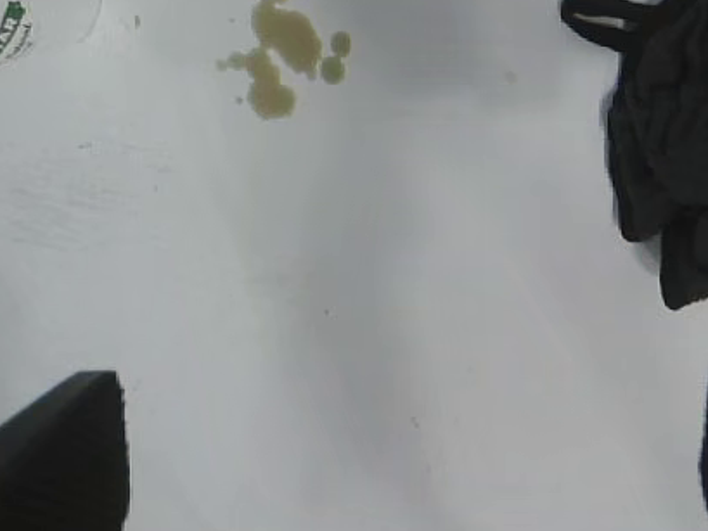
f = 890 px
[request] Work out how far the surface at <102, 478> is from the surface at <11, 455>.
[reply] about 2.0 cm
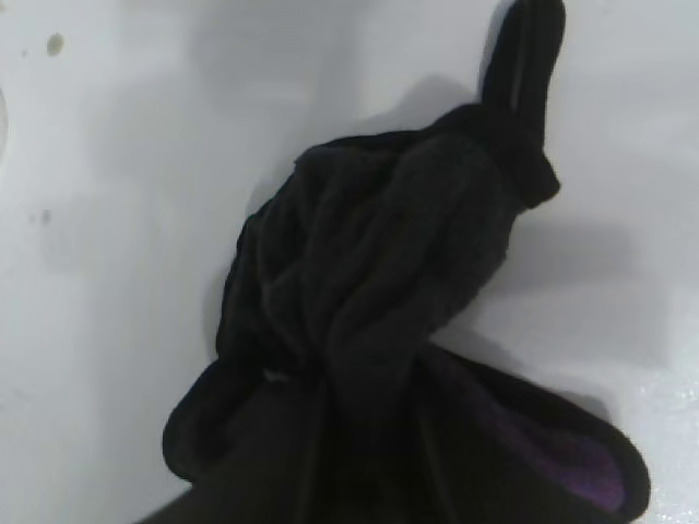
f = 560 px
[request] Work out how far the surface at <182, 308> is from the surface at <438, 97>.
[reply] about 10.1 cm
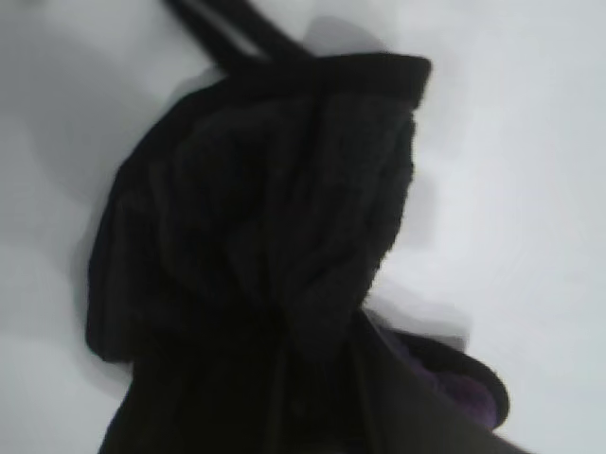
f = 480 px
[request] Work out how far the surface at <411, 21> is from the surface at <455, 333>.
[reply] about 9.9 cm
